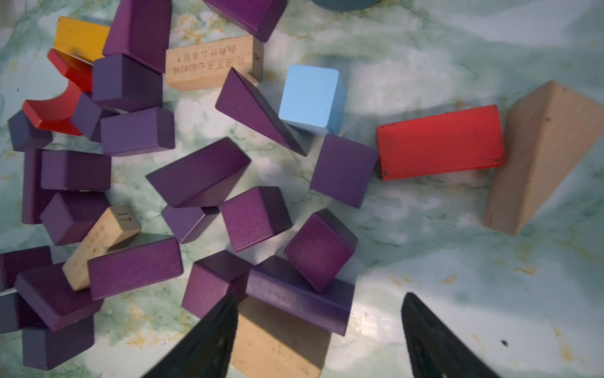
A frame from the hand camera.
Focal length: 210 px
(1) If this image were shown on a transparent display and viewed from its back, is the red block at [451, 142] to the left or right of the light-blue block at [313, 103]?
Solution: left
(2) Does nudging the purple cube at [254, 213] on its left side, as the camera sees it, move it closer or farther, relative to the purple bar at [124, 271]?
Solution: farther
(3) From the camera's view, is the claim 'the red block at [451, 142] is not left of the light-blue block at [313, 103]' mistaken?
Solution: no
(4) Which thirds line would the purple bar have to cross the centre of the frame to reach: left or right?
Solution: right
(5) Pushed sideways the short way to the frame's border, which border does the tan block at [198, 65] hit, left or right?
Solution: left
